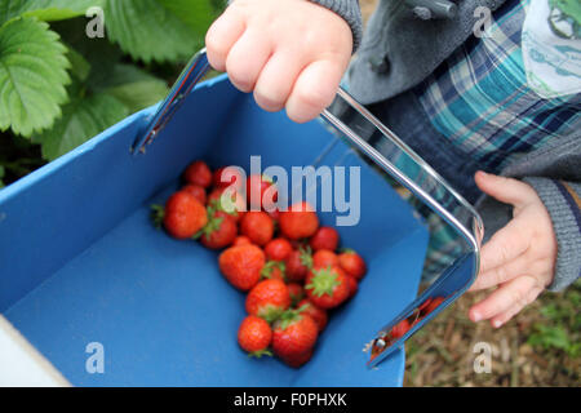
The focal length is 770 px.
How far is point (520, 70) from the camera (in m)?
0.404
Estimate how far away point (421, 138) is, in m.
0.477
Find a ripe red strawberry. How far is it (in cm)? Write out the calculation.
Position in the image: (181, 216)
Edges: (154, 212), (207, 218)
Apparent size = √((207 - 154)² + (218 - 212)²) = 53 px
Actual size ≈ 3.3 cm
Distance from the camera = focal length · actual size / apparent size = 770 · 3.3 / 53 = 47.9 cm
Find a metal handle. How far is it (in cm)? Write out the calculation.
Position in the image: (395, 168)
Edges: (191, 60), (478, 266)
Apparent size = √((478 - 191)² + (266 - 60)²) = 353 px
Actual size ≈ 17.1 cm
Distance from the camera = focal length · actual size / apparent size = 770 · 17.1 / 353 = 37.3 cm
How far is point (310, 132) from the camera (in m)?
0.509
